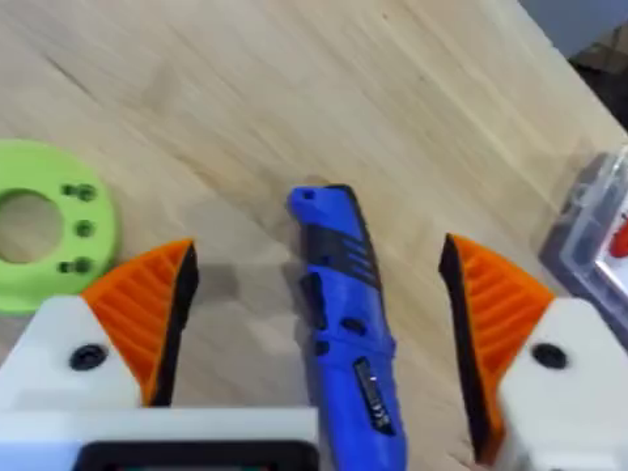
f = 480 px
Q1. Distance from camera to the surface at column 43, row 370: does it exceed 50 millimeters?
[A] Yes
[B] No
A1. [A] Yes

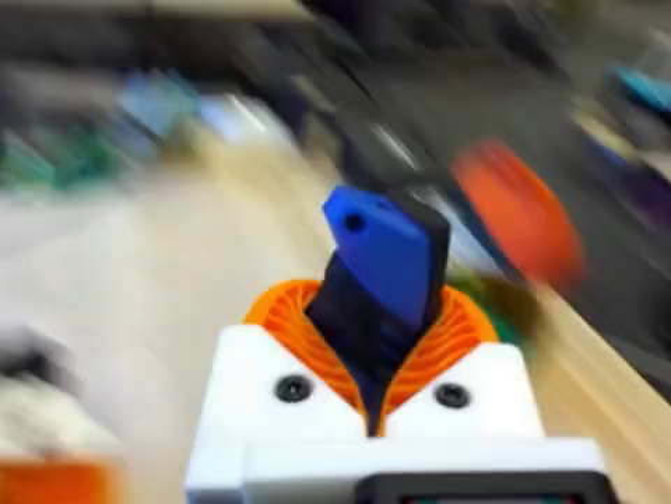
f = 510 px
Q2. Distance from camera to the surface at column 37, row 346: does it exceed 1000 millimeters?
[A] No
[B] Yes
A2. [A] No

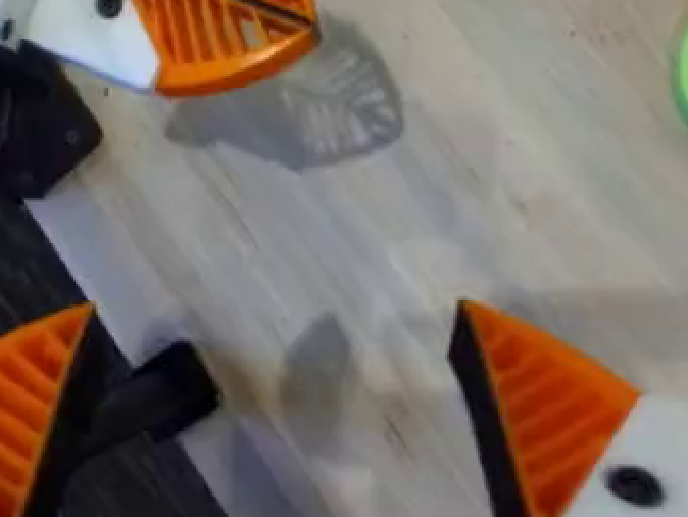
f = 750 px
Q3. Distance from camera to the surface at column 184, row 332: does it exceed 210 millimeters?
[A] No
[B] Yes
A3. [B] Yes

